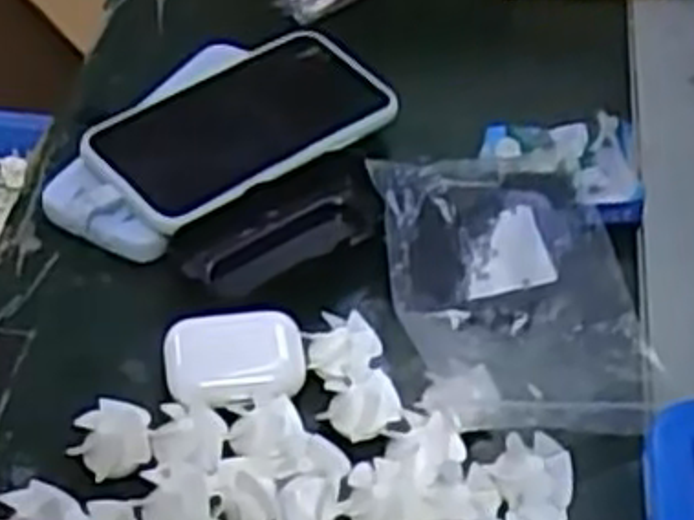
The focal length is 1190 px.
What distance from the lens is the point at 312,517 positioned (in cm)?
44.0

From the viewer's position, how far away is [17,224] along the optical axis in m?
0.584

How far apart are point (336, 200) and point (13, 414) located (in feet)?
0.627

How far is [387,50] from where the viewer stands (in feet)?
2.354

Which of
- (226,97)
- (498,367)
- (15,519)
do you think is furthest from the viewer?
(226,97)

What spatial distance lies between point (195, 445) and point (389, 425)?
0.080m

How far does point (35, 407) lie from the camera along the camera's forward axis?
0.499 m

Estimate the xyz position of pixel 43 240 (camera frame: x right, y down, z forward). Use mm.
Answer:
(-148, -9, 572)

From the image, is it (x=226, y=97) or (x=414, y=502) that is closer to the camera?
(x=414, y=502)

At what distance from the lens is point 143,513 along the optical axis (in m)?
0.450

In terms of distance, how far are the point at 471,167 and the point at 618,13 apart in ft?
0.692

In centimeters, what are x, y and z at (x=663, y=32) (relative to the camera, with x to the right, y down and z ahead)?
(17.9, -12.8, 70.3)

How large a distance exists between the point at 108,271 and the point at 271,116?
0.118 meters

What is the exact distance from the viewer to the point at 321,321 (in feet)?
1.720

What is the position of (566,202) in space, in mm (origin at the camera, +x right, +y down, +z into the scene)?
(104, -27, 578)

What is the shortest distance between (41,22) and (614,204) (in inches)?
39.43

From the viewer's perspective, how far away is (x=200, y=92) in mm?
621

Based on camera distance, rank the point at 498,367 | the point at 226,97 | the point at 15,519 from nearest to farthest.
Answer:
the point at 15,519
the point at 498,367
the point at 226,97

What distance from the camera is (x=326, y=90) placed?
0.620 meters

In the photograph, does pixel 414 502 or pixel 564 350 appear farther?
pixel 564 350

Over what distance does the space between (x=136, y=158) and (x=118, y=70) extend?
0.352ft

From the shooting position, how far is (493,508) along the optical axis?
0.457m

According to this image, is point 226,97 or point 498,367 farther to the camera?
point 226,97
